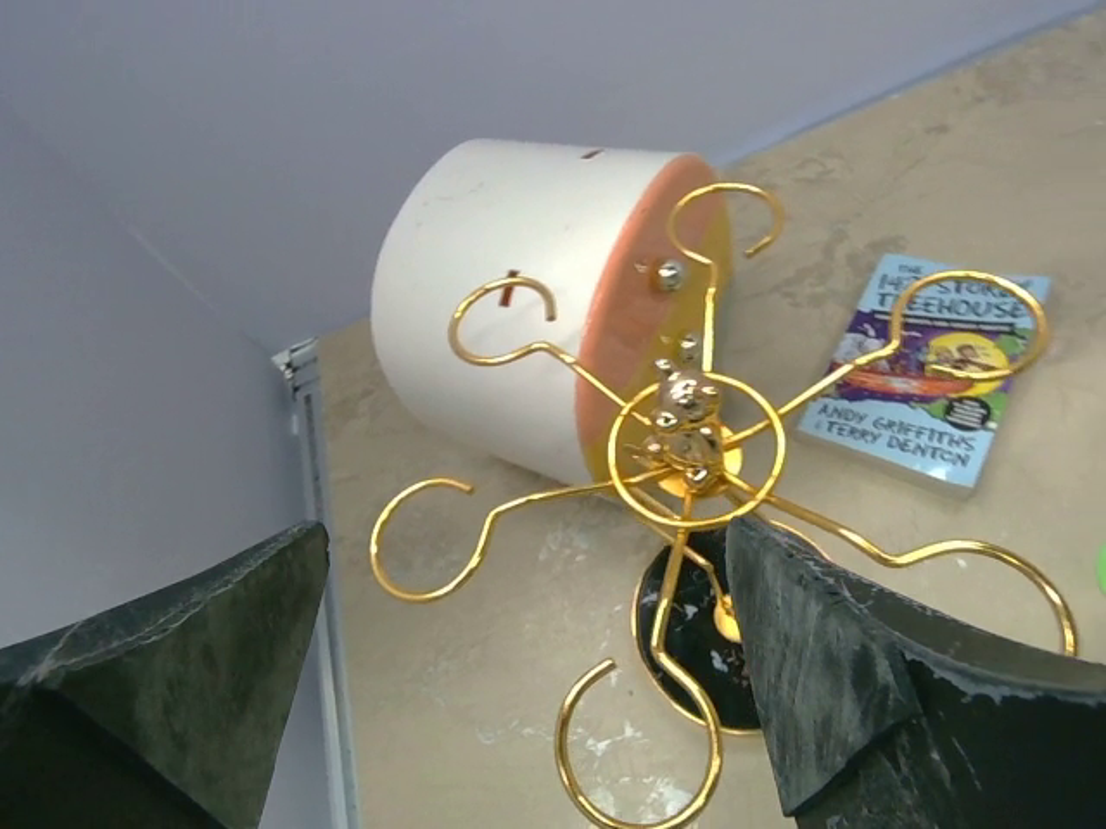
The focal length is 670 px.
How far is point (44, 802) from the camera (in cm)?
6.7
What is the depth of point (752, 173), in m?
0.719
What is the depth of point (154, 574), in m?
0.475
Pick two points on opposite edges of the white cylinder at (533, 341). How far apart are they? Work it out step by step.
Physical span ≈ 21.6 cm
Edges: (525, 467), (548, 145)
Span in pixels = sqrt((548 - 525)^2 + (467 - 145)^2) = 323 px
